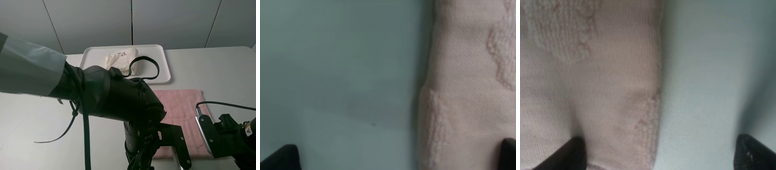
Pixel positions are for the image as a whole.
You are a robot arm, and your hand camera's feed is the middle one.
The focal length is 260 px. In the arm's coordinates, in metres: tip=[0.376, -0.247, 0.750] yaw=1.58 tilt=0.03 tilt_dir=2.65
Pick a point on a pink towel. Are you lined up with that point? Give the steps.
Pink towel: pixel (475, 84)
Where the gripper would land: (400, 132)
Error right in the image ≈ 0.032 m
Error up in the image ≈ 0.029 m
Image right, in the arm's axes = (cos(yaw), sin(yaw)) = (cos(1.58), sin(1.58)) = (-0.009, 1.000)
Image up, in the arm's axes = (-sin(yaw), cos(yaw)) = (-1.000, -0.009)
Move = error right × image right + error up × image up = 0.032 × (-0.009, 1.000) + 0.029 × (-1.000, -0.009) = (-0.029, 0.032) m
Target = tip + move = (0.376, -0.247) + (-0.029, 0.032) = (0.347, -0.215) m
Distance to move = √((-0.029)² + 0.032²) = 0.043 m
Lined up (within 0.02 m)? 0.043 ≥ 0.02, so no
